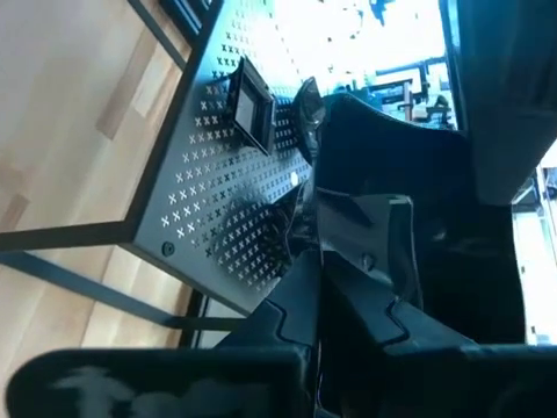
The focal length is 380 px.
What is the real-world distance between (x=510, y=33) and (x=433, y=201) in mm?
58

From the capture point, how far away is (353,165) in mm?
129

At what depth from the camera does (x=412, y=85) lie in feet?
12.322

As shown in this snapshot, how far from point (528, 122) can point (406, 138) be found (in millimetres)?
36

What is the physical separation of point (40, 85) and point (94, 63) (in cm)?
6.7

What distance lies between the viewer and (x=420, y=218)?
13.4 centimetres

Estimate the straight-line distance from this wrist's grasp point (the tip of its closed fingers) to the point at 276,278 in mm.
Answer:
261

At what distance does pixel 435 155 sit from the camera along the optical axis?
12.8 centimetres

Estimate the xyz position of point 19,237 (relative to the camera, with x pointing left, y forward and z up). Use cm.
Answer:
(17.6, 26.0, -1.9)

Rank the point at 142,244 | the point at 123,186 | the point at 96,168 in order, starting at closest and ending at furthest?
the point at 142,244, the point at 96,168, the point at 123,186

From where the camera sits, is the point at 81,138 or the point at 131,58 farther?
the point at 131,58

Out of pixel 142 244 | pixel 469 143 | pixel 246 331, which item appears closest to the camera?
pixel 246 331

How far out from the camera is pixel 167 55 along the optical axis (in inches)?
18.76

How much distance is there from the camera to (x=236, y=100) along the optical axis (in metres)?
0.292

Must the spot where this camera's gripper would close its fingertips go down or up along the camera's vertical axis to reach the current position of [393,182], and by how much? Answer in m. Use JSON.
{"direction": "up", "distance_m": 0.027}

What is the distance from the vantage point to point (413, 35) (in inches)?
144.25

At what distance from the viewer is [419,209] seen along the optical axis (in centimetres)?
13.4

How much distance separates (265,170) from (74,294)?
20.4cm

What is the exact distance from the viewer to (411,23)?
3.632 metres

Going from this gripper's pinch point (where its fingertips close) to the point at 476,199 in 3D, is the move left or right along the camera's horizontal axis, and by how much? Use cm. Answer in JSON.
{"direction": "right", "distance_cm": 5.7}

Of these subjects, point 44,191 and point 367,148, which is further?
point 44,191

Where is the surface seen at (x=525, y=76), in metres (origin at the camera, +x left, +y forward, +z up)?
(-0.069, 0.101, 0.037)

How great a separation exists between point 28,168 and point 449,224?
1.053 feet

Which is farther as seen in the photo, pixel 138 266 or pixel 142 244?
pixel 138 266

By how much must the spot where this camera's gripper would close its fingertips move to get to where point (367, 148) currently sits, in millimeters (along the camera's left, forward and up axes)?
(-16, 19, 39)

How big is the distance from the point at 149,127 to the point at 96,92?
7.2 centimetres

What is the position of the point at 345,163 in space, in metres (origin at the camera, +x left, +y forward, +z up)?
(-0.023, 0.128, 0.016)
